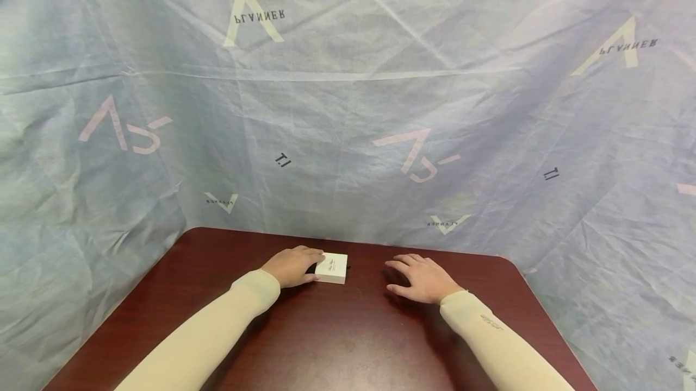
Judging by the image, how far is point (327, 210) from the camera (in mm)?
674

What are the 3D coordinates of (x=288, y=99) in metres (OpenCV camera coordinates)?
(-0.106, -0.196, 0.471)

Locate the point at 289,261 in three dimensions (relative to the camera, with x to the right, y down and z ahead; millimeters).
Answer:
(-126, 163, 565)

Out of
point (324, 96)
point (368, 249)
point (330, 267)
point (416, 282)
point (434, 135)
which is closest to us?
point (324, 96)

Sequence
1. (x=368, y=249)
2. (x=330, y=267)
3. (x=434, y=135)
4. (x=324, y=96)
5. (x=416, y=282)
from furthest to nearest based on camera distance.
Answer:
(x=368, y=249) → (x=330, y=267) → (x=416, y=282) → (x=434, y=135) → (x=324, y=96)

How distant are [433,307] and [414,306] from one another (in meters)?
0.046

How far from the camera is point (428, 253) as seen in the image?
821 millimetres

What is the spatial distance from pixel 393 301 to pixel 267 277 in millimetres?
318

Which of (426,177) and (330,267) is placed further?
(330,267)

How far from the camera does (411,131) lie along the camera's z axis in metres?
0.512

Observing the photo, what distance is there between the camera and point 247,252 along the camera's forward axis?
770 mm

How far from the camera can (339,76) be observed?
1.442 feet

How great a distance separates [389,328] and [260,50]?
2.163 feet

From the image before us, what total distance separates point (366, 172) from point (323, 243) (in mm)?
324

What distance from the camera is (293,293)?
637 mm

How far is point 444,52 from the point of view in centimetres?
42.4

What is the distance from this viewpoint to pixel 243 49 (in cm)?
42.8

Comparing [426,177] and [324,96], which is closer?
[324,96]

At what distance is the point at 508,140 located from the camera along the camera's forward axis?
56.1cm

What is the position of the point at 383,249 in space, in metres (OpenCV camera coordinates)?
(0.107, 0.178, 0.765)

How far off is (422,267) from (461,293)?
108mm

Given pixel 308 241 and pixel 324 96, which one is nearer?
pixel 324 96

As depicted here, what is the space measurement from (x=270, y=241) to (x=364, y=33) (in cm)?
65.5
